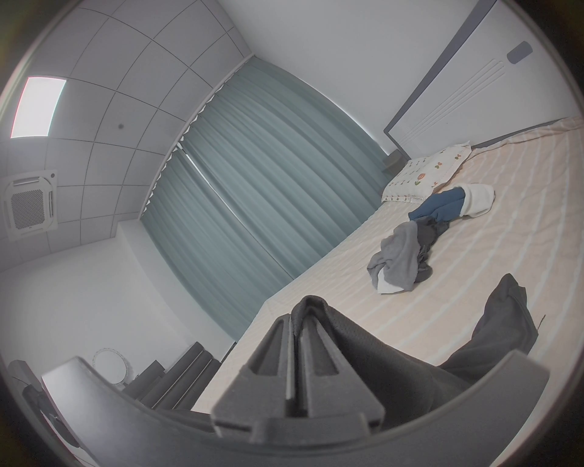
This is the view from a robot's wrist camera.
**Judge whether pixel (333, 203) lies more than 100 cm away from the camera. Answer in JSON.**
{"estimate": true}

